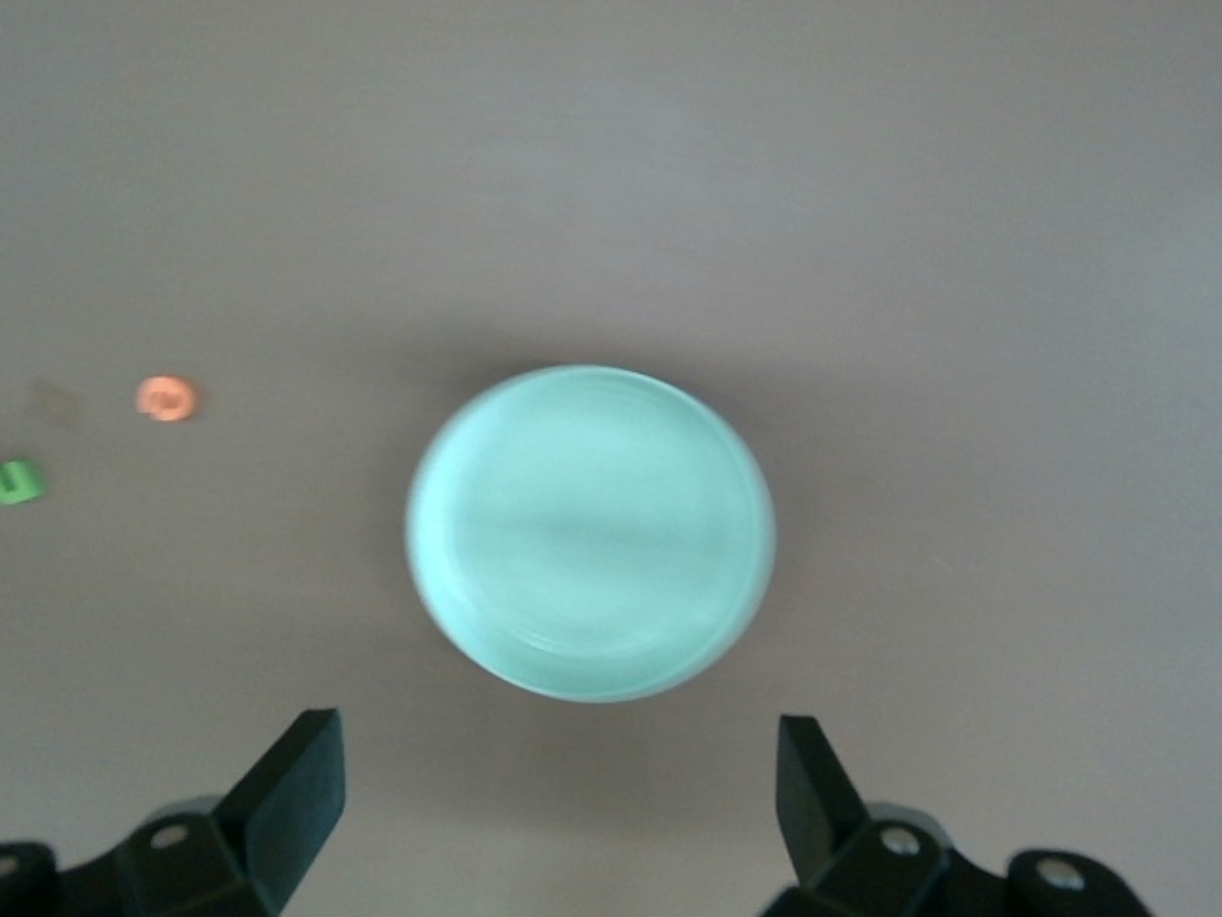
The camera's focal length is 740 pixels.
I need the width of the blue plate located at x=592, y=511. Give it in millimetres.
204
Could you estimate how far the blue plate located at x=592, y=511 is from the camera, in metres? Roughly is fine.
0.43
